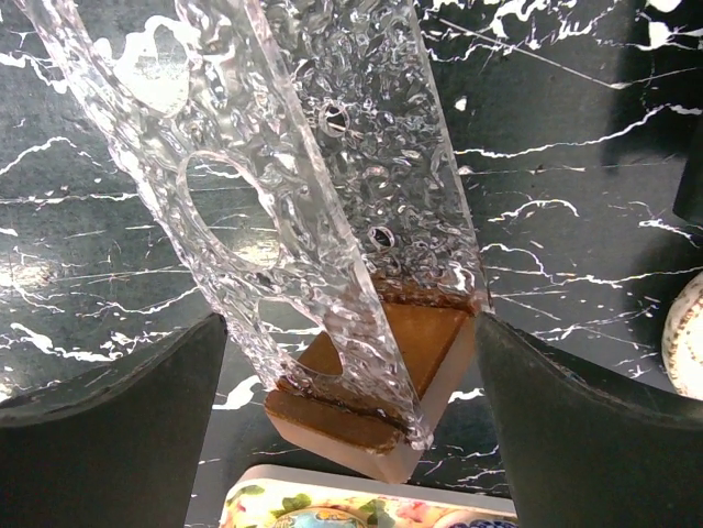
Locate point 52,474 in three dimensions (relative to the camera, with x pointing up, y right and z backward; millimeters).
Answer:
(-31, -45, -63)

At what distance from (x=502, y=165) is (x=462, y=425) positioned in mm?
160

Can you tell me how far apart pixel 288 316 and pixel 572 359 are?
5.62 inches

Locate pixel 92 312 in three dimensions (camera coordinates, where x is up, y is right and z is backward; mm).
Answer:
(-22, -131, -212)

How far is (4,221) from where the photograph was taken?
7.34 inches

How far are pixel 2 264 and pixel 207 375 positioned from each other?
14.1 centimetres

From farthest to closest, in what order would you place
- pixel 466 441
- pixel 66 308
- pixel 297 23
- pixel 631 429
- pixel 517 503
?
pixel 466 441
pixel 66 308
pixel 297 23
pixel 517 503
pixel 631 429

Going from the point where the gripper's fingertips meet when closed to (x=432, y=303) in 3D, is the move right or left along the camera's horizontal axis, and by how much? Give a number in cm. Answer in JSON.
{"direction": "right", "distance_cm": 3.3}

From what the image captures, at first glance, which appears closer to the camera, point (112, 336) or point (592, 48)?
point (592, 48)

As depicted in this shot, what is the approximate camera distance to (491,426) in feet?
0.86

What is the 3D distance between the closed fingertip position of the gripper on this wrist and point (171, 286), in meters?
0.10

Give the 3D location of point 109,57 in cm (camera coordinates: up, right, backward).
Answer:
(7.7, -9.0, -15.5)

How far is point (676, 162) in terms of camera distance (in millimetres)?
181

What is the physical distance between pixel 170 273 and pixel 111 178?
1.91 inches

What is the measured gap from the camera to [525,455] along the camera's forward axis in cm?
10.6

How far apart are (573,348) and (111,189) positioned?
0.788 feet

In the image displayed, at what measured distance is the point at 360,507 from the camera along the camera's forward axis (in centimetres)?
29.3

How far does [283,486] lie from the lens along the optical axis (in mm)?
277

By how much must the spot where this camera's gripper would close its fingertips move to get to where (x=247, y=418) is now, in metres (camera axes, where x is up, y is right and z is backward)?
(-0.069, -0.062, -0.103)

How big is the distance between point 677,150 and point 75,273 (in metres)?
0.27

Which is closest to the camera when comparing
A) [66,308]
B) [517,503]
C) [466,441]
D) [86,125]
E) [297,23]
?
[517,503]

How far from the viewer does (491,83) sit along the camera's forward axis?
0.535 feet

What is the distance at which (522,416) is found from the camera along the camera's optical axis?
0.11 metres

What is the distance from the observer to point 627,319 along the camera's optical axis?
223mm

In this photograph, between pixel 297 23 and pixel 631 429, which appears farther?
pixel 297 23

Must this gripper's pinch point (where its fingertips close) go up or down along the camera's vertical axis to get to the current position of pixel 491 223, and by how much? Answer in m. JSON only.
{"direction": "up", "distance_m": 0.039}

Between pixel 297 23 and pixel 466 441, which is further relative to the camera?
pixel 466 441
